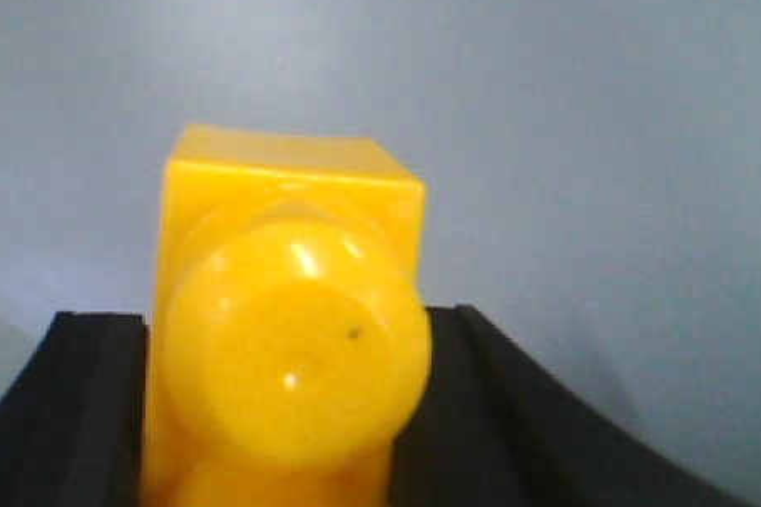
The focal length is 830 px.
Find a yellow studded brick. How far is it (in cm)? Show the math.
Position in the image: (290, 261)
Edge pixels: (150, 350), (430, 367)
Span in pixels = √((430 - 150)² + (367 - 350)²) = 281 px
True span ≈ 3.3 cm
Distance from the camera = focal length × true span / span in pixels = 830 × 3.3 / 281 = 9.7 cm
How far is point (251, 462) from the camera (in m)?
0.098
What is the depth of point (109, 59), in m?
1.090
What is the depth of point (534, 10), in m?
1.071
